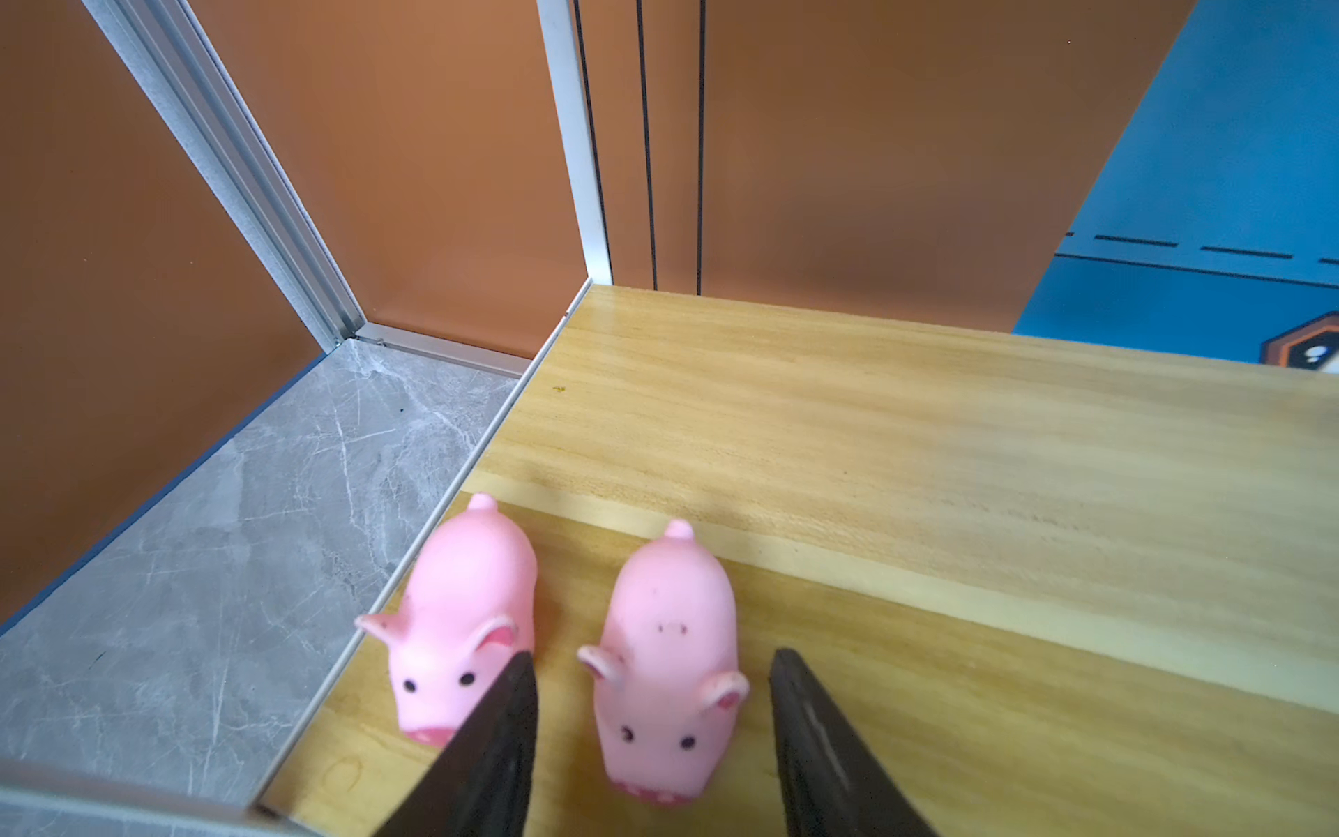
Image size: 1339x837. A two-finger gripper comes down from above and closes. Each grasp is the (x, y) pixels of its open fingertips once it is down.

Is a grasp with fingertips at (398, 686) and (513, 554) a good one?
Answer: No

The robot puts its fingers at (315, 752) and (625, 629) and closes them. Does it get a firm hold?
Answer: No

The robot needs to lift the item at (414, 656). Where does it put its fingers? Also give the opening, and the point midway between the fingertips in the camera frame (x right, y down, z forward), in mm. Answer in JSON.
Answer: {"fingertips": [[348, 751], [571, 529]], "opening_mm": 65, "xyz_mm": [-45, 52, 118]}

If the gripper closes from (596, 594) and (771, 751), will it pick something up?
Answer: Yes

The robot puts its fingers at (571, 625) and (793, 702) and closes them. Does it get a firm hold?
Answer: Yes

